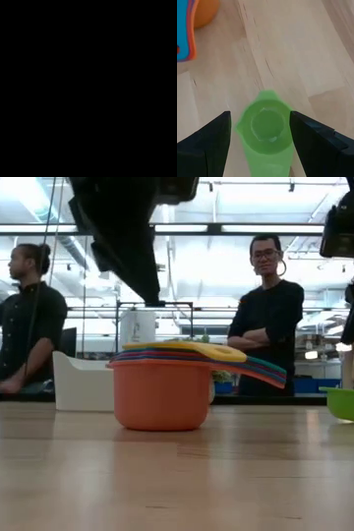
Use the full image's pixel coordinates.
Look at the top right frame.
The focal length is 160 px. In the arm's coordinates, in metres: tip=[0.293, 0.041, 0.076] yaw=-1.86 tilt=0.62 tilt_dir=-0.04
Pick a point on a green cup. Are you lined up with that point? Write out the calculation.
Green cup: pixel (263, 125)
Where the gripper would land, going straight down: (267, 121)
Offset right in the picture ≈ -0.005 m
Offset up in the picture ≈ -0.004 m
Picture right, in the arm's axes = (cos(yaw), sin(yaw)) = (cos(-1.86), sin(-1.86)) = (-0.285, -0.958)
Picture up, in the arm's axes = (-sin(yaw), cos(yaw)) = (0.958, -0.285)
Move = offset right × picture right + offset up × picture up = -0.005 × (-0.285, -0.958) + (-0.004) × (0.958, -0.285) = (-0.002, 0.006) m
New position = tip + move = (0.293, 0.041) + (-0.002, 0.006) = (0.291, 0.047) m
Distance to move = √((-0.002)² + 0.006²) = 0.006 m
Lined up (within 0.02 m)? 0.006 < 0.02, so yes
